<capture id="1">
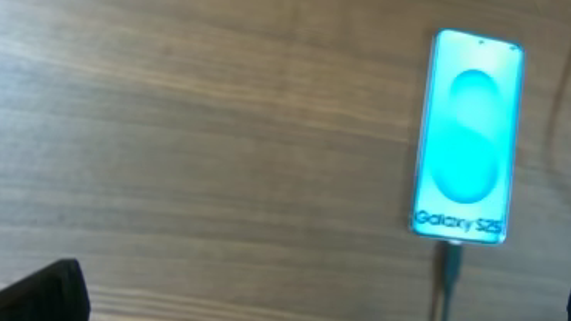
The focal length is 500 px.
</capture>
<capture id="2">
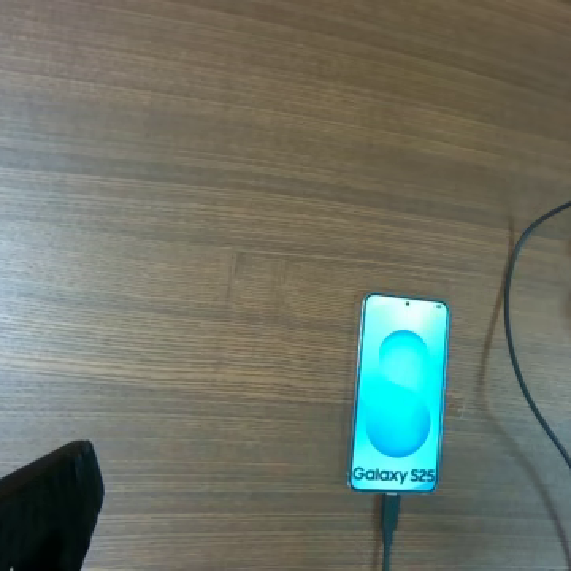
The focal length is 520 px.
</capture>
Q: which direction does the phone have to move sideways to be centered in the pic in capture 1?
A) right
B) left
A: B
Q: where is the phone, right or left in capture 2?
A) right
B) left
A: A
